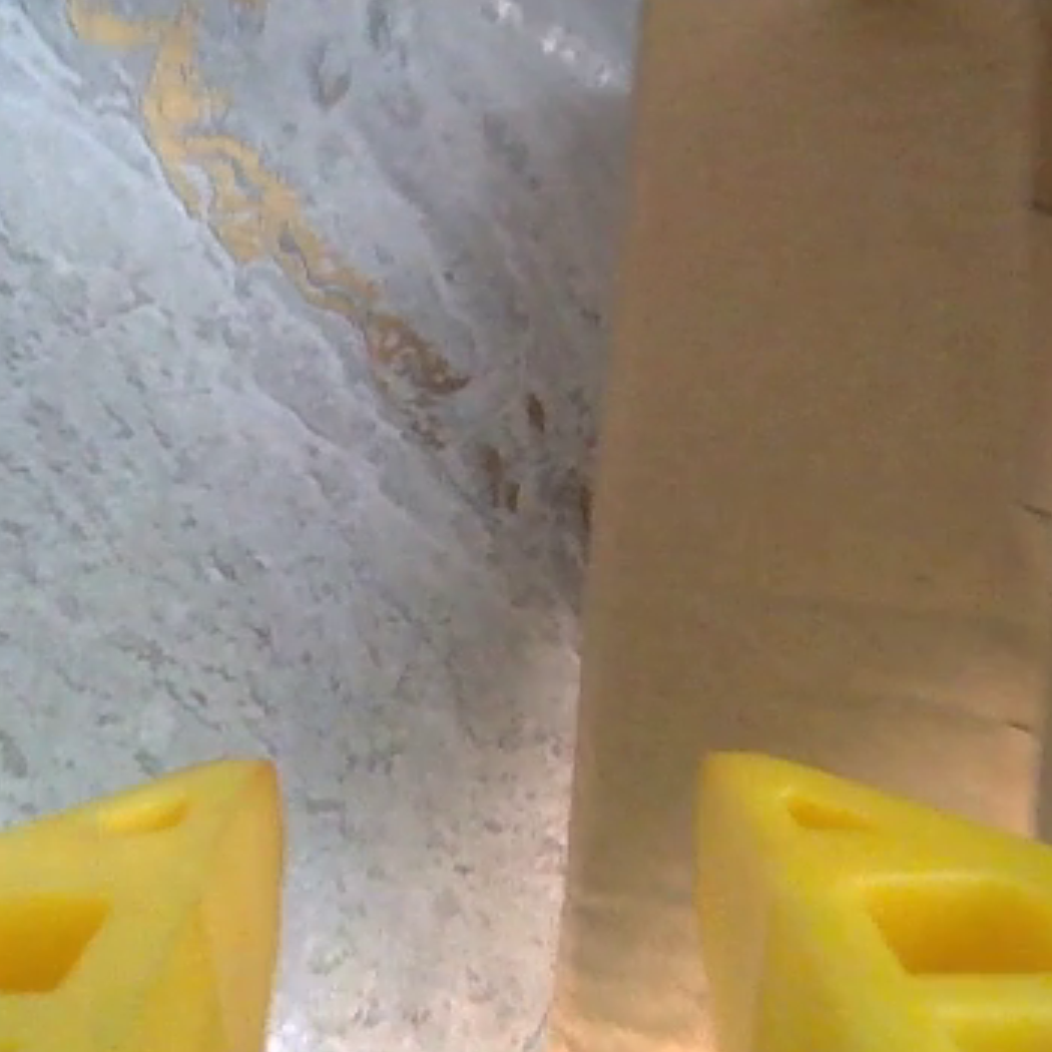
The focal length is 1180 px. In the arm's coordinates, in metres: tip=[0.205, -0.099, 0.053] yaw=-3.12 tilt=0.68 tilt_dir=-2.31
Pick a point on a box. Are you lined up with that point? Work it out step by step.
Box: pixel (1002, 512)
Going straight down, the gripper lands at: (287, 701)
Gap right in the image ≈ 0.044 m
Gap up in the image ≈ 0.024 m
Image right, in the arm's axes = (cos(yaw), sin(yaw)) = (cos(-3.12), sin(-3.12)) = (-1.000, -0.022)
Image up, in the arm's axes = (-sin(yaw), cos(yaw)) = (0.022, -1.000)
Move = gap right × image right + gap up × image up = 0.044 × (-1.000, -0.022) + 0.024 × (0.022, -1.000) = (-0.043, -0.025) m
Goal = tip + move = (0.205, -0.099) + (-0.043, -0.025) = (0.162, -0.124) m
Length of the move = √((-0.043)² + (-0.025)²) = 0.050 m
Lined up (within 0.02 m)? 0.050 ≥ 0.02, so no
